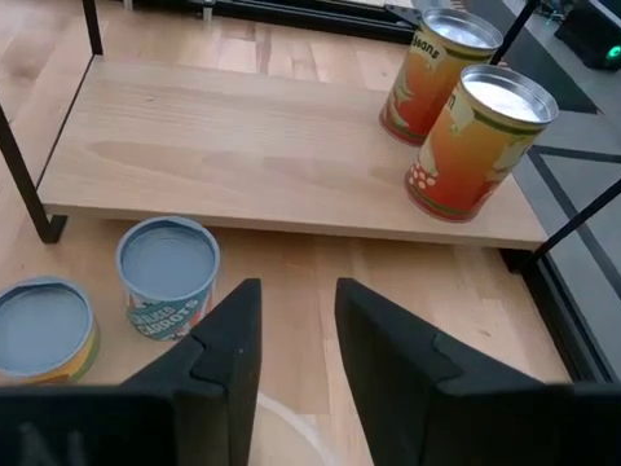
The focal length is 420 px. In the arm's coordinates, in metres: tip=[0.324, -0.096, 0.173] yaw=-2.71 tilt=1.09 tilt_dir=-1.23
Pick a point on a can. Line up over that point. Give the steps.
Can: at (501, 110)
Going straight down, the gripper lands: below the image
Gap right in the image ~ 0.150 m
Gap up in the image ~ 0.181 m
Image right, in the arm's axes = (cos(yaw), sin(yaw)) = (cos(-2.71), sin(-2.71)) = (-0.908, -0.418)
Image up, in the arm's axes = (-sin(yaw), cos(yaw)) = (0.418, -0.908)
Move = gap right * image right + gap up * image up = 0.150 * (-0.908, -0.418) + 0.181 * (0.418, -0.908) = (-0.061, -0.227) m
Goal = tip + move = (0.324, -0.096) + (-0.061, -0.227) = (0.263, -0.323) m
Length of the move = sqrt((-0.061)**2 + (-0.227)**2) = 0.235 m
Lined up before the move (within 0.02 m)? 0.235 >= 0.02, so no
